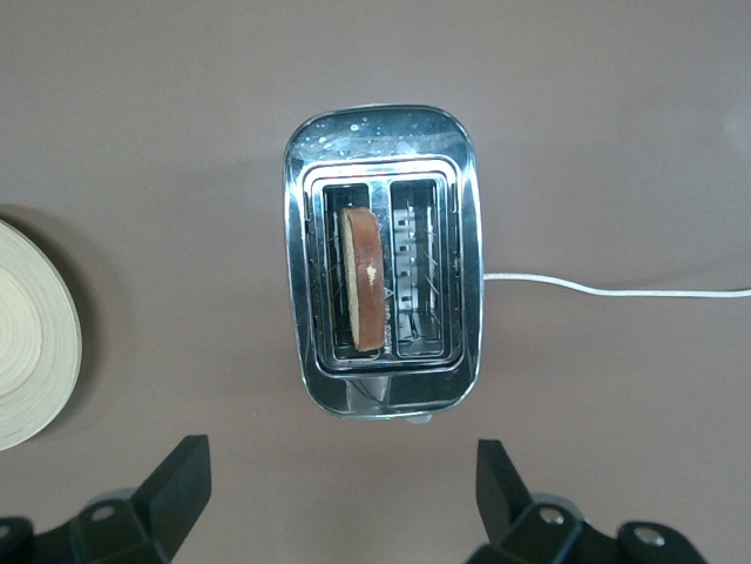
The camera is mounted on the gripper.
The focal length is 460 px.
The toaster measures 15 cm across.
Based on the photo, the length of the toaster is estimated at 25 cm.
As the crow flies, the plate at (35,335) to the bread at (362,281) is 47 cm.
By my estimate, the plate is 54 cm from the camera.
